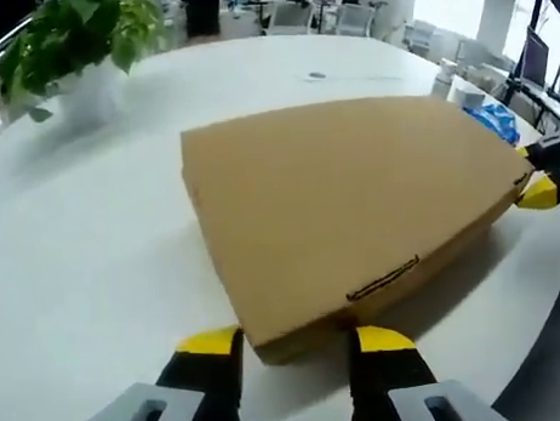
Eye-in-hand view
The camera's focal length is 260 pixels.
The direct distance between the closed cardboard shoe box at column 348, row 199 and the spot at column 313, row 181 works out to 0.8 inches.
The spot at column 312, row 206 appears at a camera distance of 4.8 inches.
The extra depth of the spot at column 313, row 181 over the spot at column 400, row 382 is 2.9 inches.
The camera sees the closed cardboard shoe box at column 348, row 199 at a depth of 4.9 inches.
